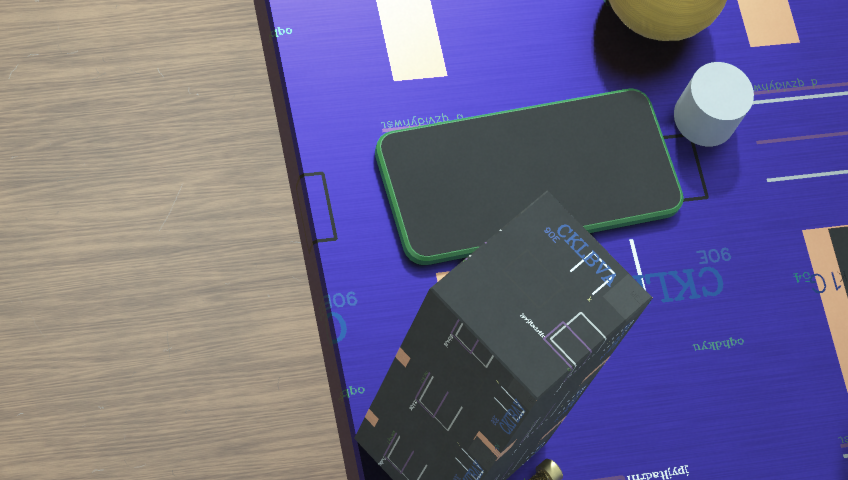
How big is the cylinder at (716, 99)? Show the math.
Real size ≈ 4.3 cm
Opposite edges: (690, 139), (737, 68)
Size in the image = √((737 − 690)² + (139 − 68)²) = 85 px
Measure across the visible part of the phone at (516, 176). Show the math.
Real size ≈ 14.8 cm
Opposite edges: (389, 201), (666, 147)
Size in the image = √((666 − 389)² + (201 − 147)²) = 282 px
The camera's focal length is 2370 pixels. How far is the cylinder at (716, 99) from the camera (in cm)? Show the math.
Depth = focal length × real size ÷ size in the image = 2370 × 4.3 ÷ 85 = 119.9 cm
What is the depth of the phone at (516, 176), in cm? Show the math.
Depth = focal length × real size ÷ size in the image = 2370 × 14.8 ÷ 282 = 124.4 cm
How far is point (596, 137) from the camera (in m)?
1.195
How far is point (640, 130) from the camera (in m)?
1.202
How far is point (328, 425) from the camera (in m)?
1.950
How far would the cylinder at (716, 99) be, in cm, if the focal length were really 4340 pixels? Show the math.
Depth = focal length × real size ÷ size in the image = 4340 × 4.3 ÷ 85 = 219.6 cm
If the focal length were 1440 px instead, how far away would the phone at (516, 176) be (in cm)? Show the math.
Depth = focal length × real size ÷ size in the image = 1440 × 14.8 ÷ 282 = 75.6 cm
